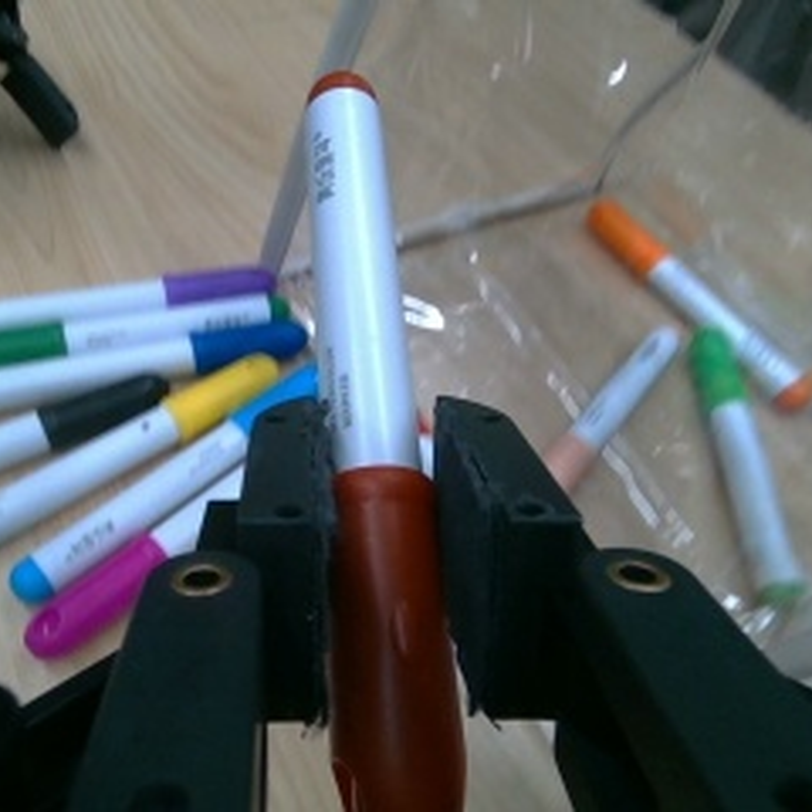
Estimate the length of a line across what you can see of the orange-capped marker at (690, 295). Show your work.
True size: about 13.4 cm
Edges: (592, 205), (806, 402)
Apparent size = sqrt((806 - 592)^2 + (402 - 205)^2) = 291 px
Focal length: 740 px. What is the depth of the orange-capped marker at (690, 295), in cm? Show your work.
Depth = focal length * true size / apparent size = 740 * 13.4 / 291 = 34.1 cm
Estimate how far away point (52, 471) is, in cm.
24.3
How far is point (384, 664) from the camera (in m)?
0.085
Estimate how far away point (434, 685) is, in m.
0.085
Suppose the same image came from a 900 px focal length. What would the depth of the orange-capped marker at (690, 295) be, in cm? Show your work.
Depth = focal length * true size / apparent size = 900 * 13.4 / 291 = 41.4 cm
